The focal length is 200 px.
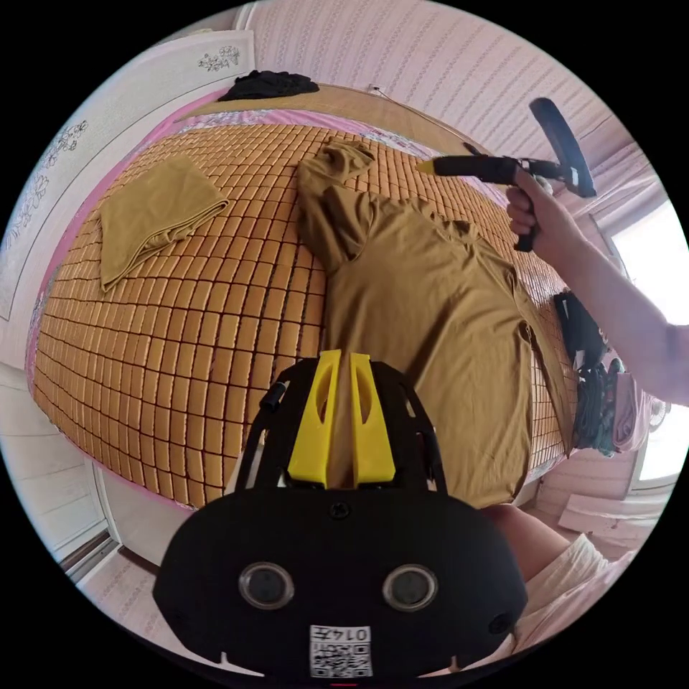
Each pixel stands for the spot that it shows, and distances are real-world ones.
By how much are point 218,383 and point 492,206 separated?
92.7 centimetres

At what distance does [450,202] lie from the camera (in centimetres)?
41.4

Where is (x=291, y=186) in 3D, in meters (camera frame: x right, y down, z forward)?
(-0.104, -0.308, 0.296)

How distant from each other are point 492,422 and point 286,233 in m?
0.478

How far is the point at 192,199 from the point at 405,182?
0.470 m

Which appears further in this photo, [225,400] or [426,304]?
[426,304]

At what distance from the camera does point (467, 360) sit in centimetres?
30.7

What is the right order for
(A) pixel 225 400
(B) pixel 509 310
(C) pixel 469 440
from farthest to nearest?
(B) pixel 509 310 > (C) pixel 469 440 > (A) pixel 225 400

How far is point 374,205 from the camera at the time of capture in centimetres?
32.1

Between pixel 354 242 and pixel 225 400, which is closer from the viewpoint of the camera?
pixel 225 400

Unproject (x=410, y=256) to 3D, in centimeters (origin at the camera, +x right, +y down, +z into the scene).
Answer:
(11.2, -16.4, 31.9)

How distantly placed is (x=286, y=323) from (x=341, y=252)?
0.137m

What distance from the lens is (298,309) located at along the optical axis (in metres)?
0.250

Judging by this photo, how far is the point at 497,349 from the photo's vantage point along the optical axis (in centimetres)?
33.5

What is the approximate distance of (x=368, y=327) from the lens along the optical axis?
0.270 meters

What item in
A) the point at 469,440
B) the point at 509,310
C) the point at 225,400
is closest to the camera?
the point at 225,400

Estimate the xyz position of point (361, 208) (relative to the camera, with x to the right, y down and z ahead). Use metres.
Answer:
(0.026, -0.250, 0.303)

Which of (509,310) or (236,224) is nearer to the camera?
(236,224)

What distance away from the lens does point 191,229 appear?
228 mm

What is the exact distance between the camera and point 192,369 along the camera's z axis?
8.00 inches

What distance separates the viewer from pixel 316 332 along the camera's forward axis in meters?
0.250

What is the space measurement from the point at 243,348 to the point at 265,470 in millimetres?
196

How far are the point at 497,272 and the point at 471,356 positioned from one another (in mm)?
266
